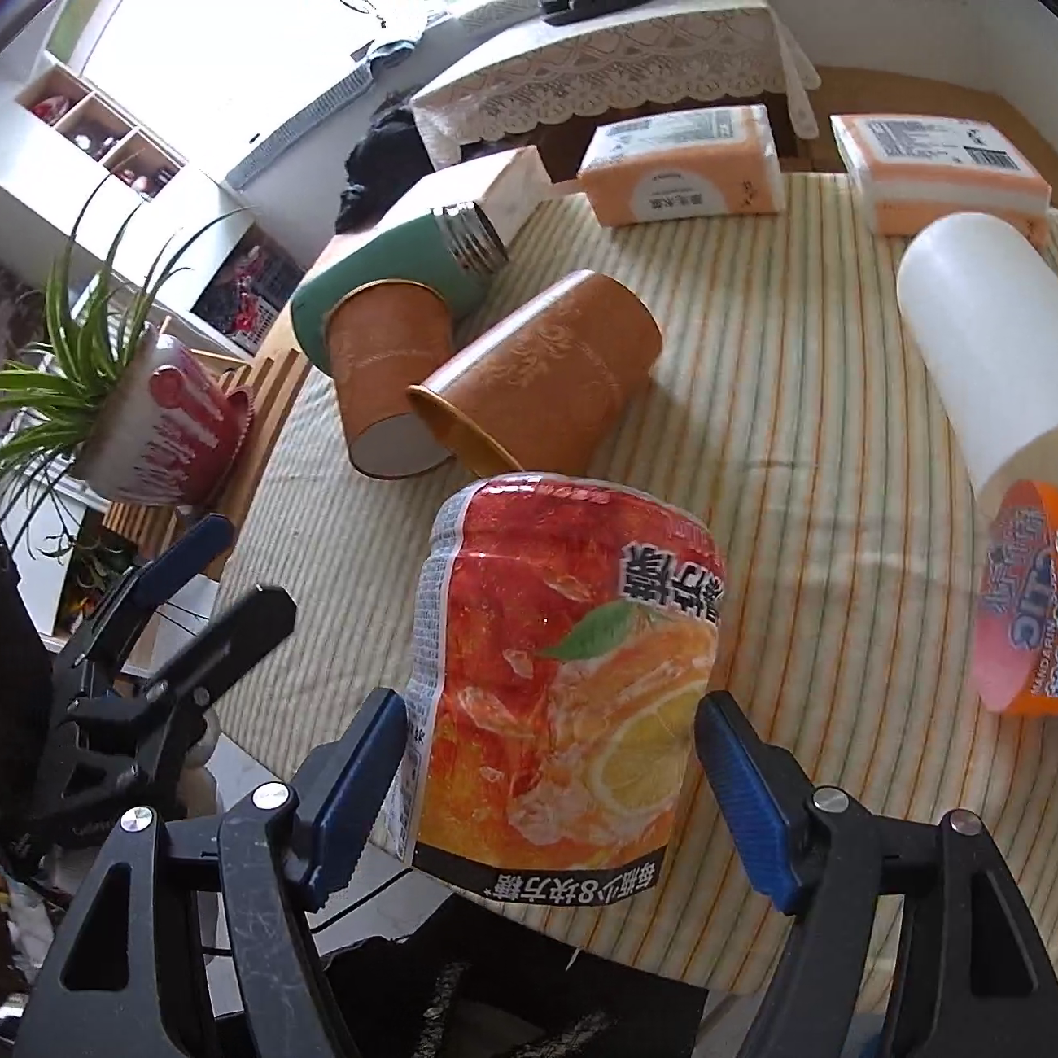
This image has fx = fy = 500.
Which one is less deep in the scene, the red-orange printed plastic cup or the striped-cloth table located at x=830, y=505? Tell me briefly.
Answer:
The red-orange printed plastic cup, I think.
Would you mind estimating how wide the red-orange printed plastic cup is, in meters? Tell me briefly.
Answer:
Around 0.067 m across.
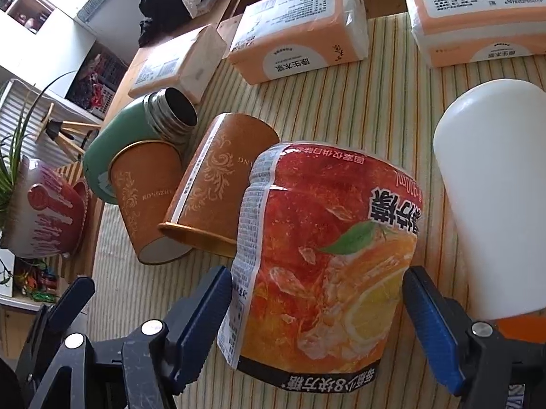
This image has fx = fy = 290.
Would you mind estimating how wide the orange drink bottle is, in meters? Tell me briefly.
Answer:
Around 0.068 m across.
